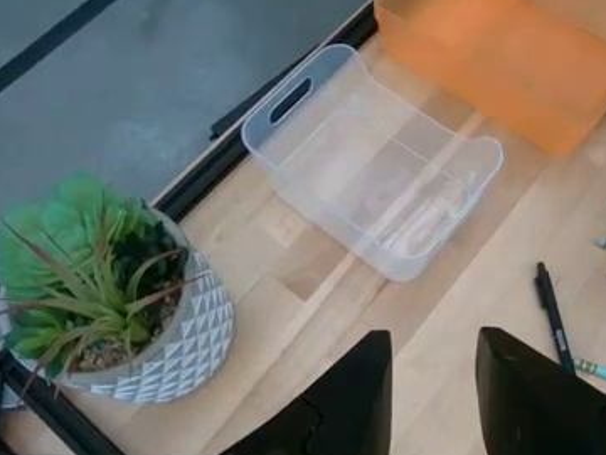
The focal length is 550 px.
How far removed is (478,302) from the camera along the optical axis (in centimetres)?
47.2

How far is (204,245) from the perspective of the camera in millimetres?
526

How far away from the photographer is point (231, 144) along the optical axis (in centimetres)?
55.8

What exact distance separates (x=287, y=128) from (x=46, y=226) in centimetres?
24.5

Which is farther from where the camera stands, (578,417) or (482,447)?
(482,447)

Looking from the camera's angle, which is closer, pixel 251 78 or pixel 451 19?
pixel 451 19

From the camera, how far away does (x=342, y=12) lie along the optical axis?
174.4cm

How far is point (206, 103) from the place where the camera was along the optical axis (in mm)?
1654

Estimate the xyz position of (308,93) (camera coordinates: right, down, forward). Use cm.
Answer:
(0.8, -12.6, 52.9)

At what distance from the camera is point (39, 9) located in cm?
187.8

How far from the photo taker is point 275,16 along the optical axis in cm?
176.7

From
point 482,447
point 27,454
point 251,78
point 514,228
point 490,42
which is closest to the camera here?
point 482,447

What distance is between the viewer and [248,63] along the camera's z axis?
5.578 feet

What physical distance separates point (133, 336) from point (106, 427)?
0.517 ft

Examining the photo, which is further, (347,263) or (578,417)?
(347,263)

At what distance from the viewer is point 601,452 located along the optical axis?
0.055m

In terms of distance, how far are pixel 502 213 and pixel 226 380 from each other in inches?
11.67

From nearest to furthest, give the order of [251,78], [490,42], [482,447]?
[482,447] < [490,42] < [251,78]

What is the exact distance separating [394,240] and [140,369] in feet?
0.825

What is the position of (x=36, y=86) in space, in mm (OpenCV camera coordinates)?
(-773, -409, 1743)

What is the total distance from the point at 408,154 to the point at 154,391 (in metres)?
0.319

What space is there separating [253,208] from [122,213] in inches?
7.08

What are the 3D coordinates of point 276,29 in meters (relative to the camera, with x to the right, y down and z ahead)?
(-0.073, -0.607, 1.743)
